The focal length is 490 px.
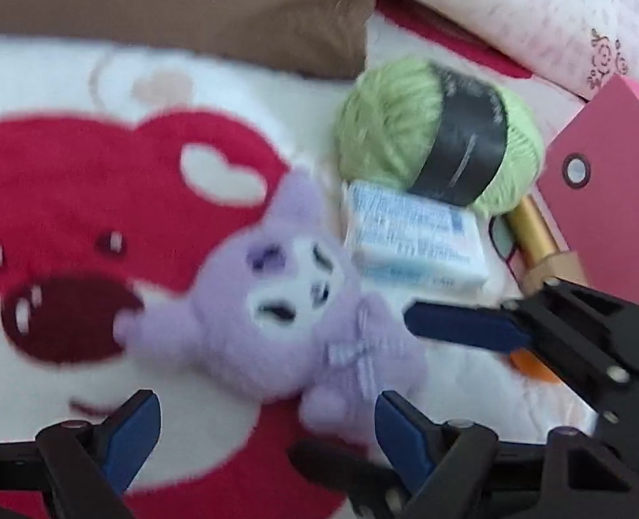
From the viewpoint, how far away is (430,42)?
0.37 meters

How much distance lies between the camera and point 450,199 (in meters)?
0.25

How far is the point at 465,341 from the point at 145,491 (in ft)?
0.47

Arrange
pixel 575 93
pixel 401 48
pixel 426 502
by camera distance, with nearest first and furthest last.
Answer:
pixel 426 502, pixel 401 48, pixel 575 93

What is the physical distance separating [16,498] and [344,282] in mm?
146

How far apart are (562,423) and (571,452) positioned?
19.2 cm

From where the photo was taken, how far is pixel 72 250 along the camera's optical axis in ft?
0.58

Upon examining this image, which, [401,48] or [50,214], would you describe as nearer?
[50,214]

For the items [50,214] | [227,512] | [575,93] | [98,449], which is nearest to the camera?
[98,449]

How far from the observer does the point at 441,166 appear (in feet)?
0.77

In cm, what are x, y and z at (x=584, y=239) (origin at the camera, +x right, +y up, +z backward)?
(19.0, 1.6, -31.3)

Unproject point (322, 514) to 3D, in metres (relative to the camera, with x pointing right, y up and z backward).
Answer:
(0.003, -0.098, -0.171)

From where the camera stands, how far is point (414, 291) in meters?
0.24

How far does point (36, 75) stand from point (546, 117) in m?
0.41

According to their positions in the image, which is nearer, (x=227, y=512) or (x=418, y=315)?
(x=227, y=512)

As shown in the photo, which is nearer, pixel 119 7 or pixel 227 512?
pixel 227 512

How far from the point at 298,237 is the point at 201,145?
80mm

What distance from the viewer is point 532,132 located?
9.66 inches

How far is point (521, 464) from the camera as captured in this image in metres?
0.09

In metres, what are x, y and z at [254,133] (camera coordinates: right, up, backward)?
(-0.033, 0.066, -0.250)

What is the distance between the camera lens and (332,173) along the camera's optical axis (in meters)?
0.26

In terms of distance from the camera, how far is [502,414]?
0.23 metres

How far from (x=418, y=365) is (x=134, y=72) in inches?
7.98
